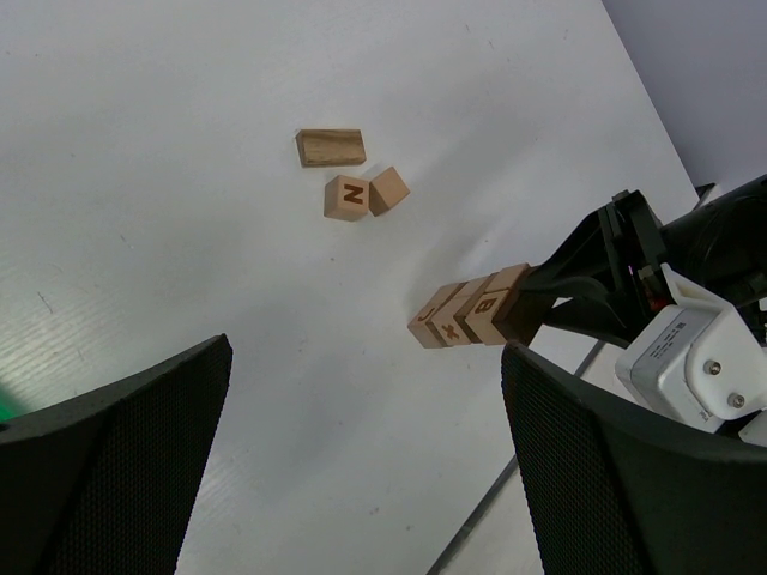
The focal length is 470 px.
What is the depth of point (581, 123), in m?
0.621
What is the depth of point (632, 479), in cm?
7.0
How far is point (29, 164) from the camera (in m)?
0.315
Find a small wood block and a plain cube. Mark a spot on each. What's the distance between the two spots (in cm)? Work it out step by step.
Small wood block: at (320, 146), depth ≈ 40.9 cm
Plain cube: at (390, 191), depth ≈ 42.1 cm
Difference in the image plane ≈ 7.1 cm
Depth difference = 42.1 - 40.9 = 1.2 cm
Straight-line distance = √(difference in the image plane² + depth difference²) = √(7.1² + 1.2²) = 7.2 cm
